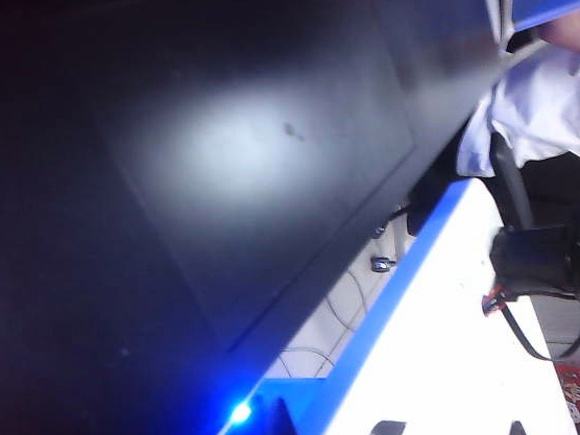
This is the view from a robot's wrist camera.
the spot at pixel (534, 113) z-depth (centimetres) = 89
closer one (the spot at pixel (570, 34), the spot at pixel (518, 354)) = spot at pixel (518, 354)
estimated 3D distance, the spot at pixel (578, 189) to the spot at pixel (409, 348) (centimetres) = 91
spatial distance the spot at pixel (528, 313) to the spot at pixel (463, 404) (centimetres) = 18
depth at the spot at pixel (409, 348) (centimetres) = 30
